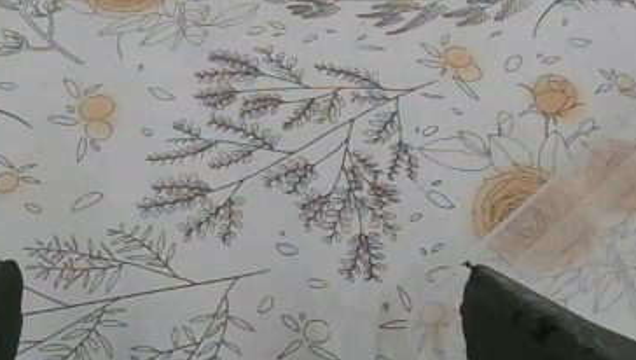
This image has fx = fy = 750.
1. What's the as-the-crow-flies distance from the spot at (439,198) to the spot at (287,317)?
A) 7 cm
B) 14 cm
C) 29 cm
A
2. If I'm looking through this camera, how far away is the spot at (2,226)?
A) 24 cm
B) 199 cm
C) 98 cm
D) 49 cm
A
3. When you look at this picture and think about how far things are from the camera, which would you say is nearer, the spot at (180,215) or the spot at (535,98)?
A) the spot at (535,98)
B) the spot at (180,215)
B
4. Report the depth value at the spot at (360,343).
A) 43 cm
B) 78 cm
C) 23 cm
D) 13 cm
C
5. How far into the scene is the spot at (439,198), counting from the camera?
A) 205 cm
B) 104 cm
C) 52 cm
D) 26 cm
D
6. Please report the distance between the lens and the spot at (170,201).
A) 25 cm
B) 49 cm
A
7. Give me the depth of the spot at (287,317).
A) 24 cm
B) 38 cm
A
